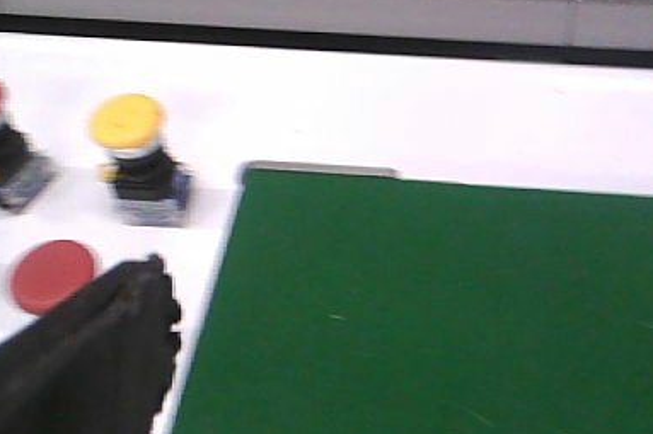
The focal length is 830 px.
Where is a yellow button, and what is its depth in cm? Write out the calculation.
Location: (127, 121)
Edges: (91, 121), (162, 121)
Apparent span = 162 − 91 = 71 px
Actual span ≈ 3.5 cm
Distance = focal length × actual span / apparent span = 830 × 3.5 / 71 = 40.9 cm
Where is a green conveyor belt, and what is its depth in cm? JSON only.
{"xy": [449, 342], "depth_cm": 34.9}
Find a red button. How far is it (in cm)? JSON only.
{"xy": [53, 269], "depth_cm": 36.6}
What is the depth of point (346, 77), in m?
0.558
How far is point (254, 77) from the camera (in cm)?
55.9
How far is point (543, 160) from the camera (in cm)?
50.6
